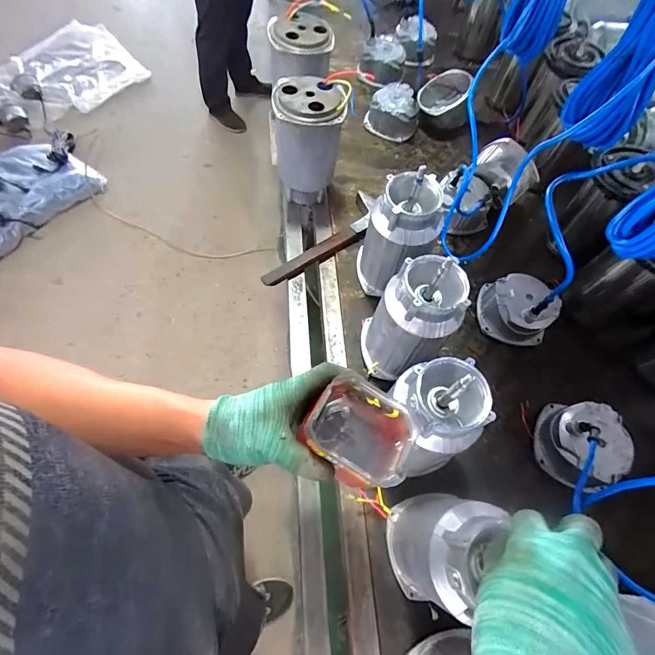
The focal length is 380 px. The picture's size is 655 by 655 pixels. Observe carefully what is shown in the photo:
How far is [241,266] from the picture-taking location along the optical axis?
5.825 feet

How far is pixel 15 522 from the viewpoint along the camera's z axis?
200 millimetres

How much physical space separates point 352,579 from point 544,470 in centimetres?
34.6

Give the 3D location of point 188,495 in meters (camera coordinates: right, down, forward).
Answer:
(-0.162, 0.196, 0.443)

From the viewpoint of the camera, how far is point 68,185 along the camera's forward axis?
6.029ft

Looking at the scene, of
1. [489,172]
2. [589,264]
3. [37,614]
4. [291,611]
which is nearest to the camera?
[37,614]

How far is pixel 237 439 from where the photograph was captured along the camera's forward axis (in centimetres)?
33.6

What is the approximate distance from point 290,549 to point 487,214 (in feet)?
3.834

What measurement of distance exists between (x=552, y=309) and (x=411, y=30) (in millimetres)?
968

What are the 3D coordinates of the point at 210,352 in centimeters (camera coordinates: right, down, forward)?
(-50.8, 10.7, 164.3)

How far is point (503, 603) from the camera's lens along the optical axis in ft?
0.838

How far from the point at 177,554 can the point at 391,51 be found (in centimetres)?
119.6

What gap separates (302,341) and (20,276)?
164.8 cm

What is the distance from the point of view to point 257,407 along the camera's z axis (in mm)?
349

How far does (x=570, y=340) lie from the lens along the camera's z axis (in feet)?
2.470

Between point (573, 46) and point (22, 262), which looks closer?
point (573, 46)

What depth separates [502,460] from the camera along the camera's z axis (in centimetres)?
63.4

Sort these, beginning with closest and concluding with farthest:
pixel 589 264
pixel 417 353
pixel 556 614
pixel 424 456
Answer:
1. pixel 556 614
2. pixel 424 456
3. pixel 417 353
4. pixel 589 264

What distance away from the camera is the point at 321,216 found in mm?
874

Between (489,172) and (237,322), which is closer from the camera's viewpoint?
(489,172)

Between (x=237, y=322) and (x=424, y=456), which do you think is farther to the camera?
(x=237, y=322)

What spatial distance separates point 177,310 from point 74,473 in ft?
4.979

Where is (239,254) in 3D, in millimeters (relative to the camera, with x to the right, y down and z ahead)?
(-422, -347, 1809)
